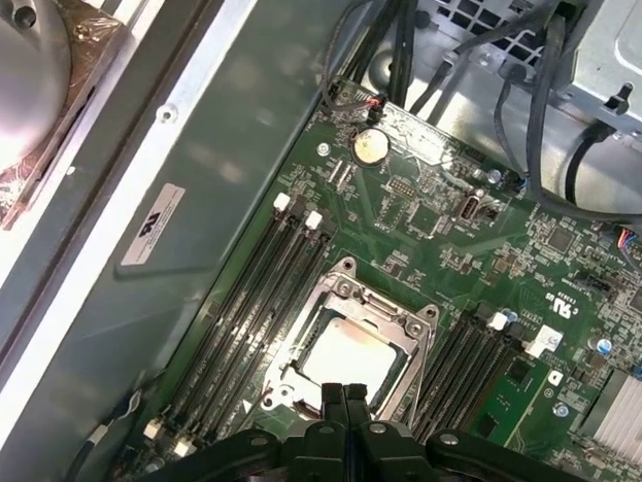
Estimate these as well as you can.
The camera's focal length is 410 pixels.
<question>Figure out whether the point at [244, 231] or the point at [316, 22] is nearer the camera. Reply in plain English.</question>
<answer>The closer one is the point at [316, 22].</answer>
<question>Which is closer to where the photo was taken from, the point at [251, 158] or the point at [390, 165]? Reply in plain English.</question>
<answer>That would be the point at [251, 158].</answer>
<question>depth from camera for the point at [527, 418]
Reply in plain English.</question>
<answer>Roughly 235 mm.</answer>
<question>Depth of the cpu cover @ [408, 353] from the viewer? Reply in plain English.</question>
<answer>Roughly 231 mm from the viewpoint.</answer>
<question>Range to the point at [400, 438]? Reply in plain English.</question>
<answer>I'd estimate 107 mm.</answer>
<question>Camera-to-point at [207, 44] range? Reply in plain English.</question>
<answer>It's about 95 mm away.</answer>
